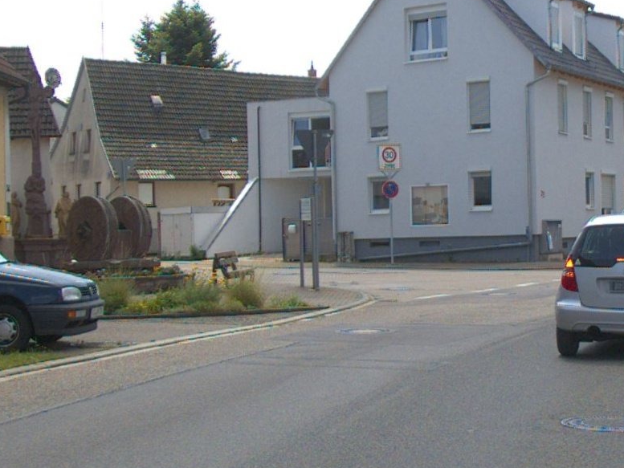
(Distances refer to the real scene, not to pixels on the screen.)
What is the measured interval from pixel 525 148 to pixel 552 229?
290 cm

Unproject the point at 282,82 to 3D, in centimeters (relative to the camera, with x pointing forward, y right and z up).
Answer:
(7360, -165, 812)

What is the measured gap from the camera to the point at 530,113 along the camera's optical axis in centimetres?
4399

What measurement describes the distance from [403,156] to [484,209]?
11.0 feet

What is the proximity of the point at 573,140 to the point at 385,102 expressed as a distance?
7107 millimetres

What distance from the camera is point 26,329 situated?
15166mm

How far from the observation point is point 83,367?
13.9m

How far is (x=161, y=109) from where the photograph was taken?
224 ft

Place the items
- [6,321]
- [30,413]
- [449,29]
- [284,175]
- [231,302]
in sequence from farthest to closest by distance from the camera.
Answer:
[284,175] > [449,29] > [231,302] > [6,321] > [30,413]

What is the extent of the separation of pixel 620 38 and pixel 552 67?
1083cm

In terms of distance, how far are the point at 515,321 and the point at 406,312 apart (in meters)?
2.56

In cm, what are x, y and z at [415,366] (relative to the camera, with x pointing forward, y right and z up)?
(1386, 111, -135)

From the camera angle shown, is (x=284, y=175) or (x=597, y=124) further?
(x=284, y=175)

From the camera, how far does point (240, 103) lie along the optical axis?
71.4 meters

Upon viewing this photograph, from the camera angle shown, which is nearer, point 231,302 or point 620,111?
point 231,302

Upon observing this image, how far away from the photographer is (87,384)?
12.4 metres

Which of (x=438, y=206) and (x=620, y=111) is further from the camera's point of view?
(x=620, y=111)

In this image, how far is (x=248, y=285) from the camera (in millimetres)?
21670

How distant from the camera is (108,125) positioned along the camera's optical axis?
66.2m

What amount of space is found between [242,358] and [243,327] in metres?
3.92

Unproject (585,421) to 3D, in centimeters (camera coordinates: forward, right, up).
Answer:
(988, 211, -139)

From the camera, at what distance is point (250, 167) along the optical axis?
194ft

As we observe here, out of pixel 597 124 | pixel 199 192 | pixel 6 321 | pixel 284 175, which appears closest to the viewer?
pixel 6 321
